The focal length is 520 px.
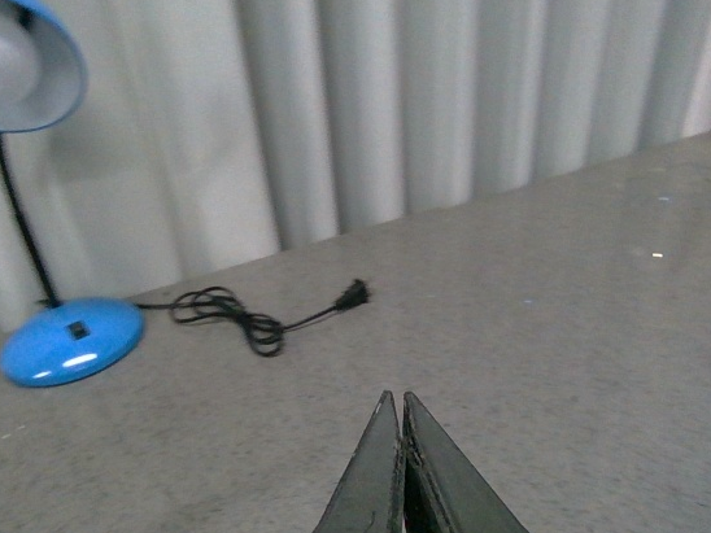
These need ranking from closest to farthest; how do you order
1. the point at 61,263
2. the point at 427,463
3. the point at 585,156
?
the point at 427,463, the point at 61,263, the point at 585,156

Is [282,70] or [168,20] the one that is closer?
[168,20]

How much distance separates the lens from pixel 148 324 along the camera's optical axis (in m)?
0.552

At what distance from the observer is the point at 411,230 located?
2.370 feet

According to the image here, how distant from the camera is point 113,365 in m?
0.493

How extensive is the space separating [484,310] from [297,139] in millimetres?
313

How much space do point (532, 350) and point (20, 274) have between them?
536 millimetres

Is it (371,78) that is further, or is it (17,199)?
(371,78)

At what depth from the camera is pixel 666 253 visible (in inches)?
24.02

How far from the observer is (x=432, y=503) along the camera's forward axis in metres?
0.073

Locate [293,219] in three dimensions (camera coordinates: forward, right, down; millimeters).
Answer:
(705, -84, -63)

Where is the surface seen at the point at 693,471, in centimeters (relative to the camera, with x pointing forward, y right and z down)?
(34.5, 22.7, 13.8)

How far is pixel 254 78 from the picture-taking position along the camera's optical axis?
61.7 cm

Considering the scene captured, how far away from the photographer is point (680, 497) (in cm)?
32.8

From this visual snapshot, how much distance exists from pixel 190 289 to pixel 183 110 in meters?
0.206

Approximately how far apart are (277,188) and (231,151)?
91 mm

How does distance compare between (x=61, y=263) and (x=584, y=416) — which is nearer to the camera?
(x=584, y=416)

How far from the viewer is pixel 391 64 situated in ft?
2.156

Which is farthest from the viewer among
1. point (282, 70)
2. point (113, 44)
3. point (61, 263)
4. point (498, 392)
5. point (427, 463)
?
point (282, 70)

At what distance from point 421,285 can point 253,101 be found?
302mm

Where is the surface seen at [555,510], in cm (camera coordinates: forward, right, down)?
(32.4, 12.8, 15.6)

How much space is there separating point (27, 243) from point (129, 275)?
0.123m

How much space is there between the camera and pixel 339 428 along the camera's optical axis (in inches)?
15.73
